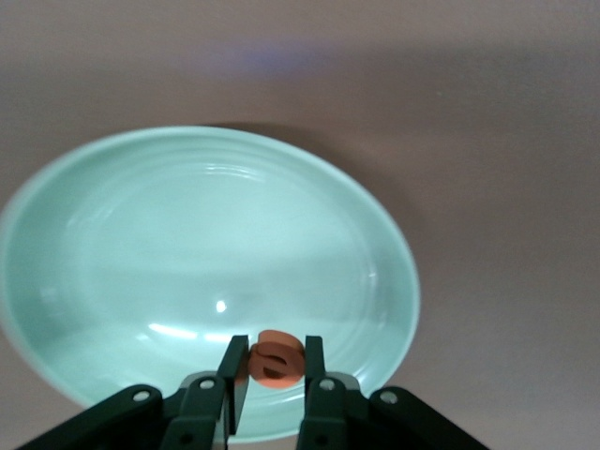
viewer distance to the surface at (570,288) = 0.199 m
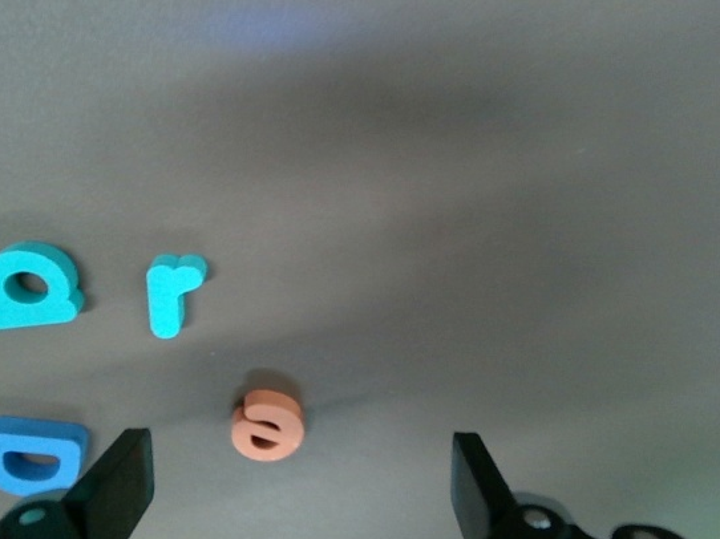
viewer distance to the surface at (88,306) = 0.158 m
